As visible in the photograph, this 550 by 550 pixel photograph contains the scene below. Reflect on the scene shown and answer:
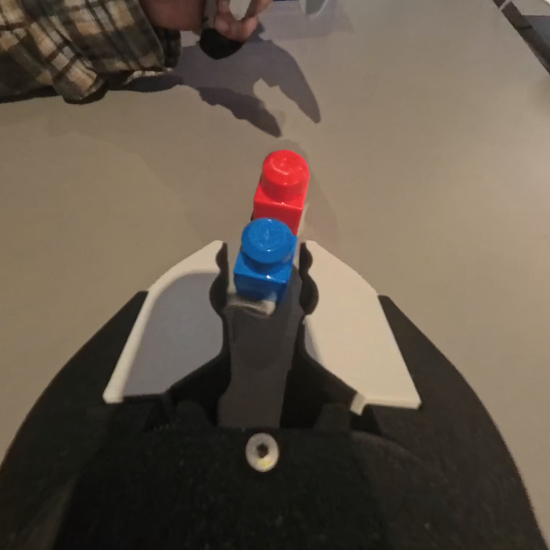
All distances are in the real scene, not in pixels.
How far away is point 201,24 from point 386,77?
19.1 cm

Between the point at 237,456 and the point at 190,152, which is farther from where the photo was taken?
the point at 190,152

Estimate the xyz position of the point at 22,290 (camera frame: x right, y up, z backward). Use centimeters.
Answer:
(-16.6, -1.0, -17.3)

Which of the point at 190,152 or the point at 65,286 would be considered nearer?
the point at 65,286

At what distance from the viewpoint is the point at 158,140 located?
22.9 cm

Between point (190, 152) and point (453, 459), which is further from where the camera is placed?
point (190, 152)

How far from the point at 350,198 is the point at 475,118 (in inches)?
6.60

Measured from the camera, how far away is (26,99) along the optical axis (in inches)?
9.35

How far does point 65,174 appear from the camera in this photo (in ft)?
0.687

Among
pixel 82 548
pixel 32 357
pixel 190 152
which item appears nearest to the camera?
pixel 82 548

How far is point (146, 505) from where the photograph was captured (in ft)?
0.143

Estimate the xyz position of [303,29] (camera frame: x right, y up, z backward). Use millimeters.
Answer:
(33, 288, -309)

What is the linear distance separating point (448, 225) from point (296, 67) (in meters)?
0.223

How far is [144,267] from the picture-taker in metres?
0.185

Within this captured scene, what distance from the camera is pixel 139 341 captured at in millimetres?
74

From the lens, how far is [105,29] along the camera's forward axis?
19.9cm

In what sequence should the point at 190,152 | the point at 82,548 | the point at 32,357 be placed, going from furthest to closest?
1. the point at 190,152
2. the point at 32,357
3. the point at 82,548

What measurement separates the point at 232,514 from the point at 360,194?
219mm

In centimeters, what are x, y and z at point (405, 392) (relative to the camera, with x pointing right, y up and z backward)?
(3.0, -2.7, -6.6)

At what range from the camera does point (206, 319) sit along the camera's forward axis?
0.082 m

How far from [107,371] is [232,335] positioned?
108 mm

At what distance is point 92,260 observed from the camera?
18.4 centimetres

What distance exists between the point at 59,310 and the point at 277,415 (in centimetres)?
15.0
